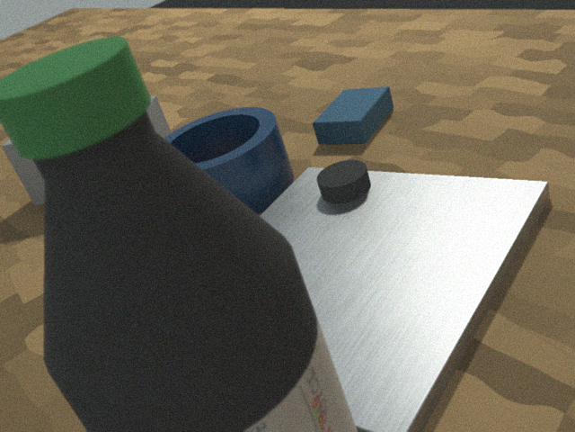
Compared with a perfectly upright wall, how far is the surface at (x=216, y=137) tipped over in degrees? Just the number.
0
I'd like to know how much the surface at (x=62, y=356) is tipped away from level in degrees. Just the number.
64
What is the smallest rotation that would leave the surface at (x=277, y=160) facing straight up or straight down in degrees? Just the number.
90
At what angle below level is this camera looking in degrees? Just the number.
30
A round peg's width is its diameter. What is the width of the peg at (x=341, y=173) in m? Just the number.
0.03
